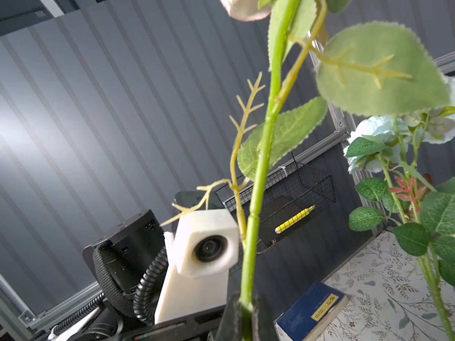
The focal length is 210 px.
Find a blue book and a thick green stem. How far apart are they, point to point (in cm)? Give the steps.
Blue book: at (319, 305), depth ~ 61.9 cm
Thick green stem: at (424, 259), depth ~ 21.1 cm
Offset across the image ~ 26.3 cm
Depth offset = 61.9 - 21.1 = 40.8 cm
Straight-line distance = sqrt(offset across the image**2 + depth offset**2) = sqrt(26.3**2 + 40.8**2) = 48.5 cm
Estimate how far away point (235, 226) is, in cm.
12.7
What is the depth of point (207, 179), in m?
0.613
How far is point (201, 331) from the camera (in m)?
0.136
